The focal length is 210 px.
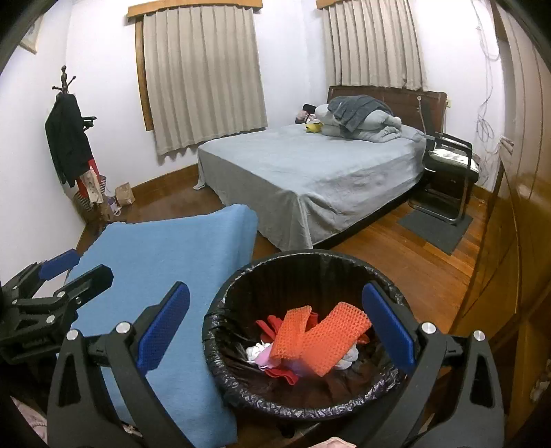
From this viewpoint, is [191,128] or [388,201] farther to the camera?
[191,128]

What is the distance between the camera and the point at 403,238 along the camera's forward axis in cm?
118.4

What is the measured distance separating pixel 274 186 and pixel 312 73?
2.89 metres

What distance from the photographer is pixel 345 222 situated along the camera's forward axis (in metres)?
1.12

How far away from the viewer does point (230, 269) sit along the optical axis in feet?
1.50

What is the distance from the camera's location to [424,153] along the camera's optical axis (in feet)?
4.07

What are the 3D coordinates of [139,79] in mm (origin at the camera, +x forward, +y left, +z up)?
(1608, 1605, 1695)

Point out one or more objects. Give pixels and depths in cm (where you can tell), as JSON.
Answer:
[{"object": "grey sheet", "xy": [310, 172], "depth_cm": 97.6}, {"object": "black bag", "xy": [220, 331], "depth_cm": 30.1}, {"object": "coat stand", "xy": [64, 86]}, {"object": "black chair", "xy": [448, 165], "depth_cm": 108.3}]

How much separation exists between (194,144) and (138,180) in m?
0.87

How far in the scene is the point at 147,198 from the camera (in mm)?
2228

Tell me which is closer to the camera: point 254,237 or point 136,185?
point 254,237

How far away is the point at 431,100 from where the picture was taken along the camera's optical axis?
148.5 cm

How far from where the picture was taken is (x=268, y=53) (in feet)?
7.48

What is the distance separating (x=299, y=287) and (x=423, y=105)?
5.197 ft

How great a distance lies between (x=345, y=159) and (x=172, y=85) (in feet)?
7.18

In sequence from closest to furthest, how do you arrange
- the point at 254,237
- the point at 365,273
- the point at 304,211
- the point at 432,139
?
the point at 365,273 < the point at 254,237 < the point at 304,211 < the point at 432,139

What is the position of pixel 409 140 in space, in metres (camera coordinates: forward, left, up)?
(1.552, -1.229, 0.781)

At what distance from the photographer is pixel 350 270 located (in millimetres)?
396
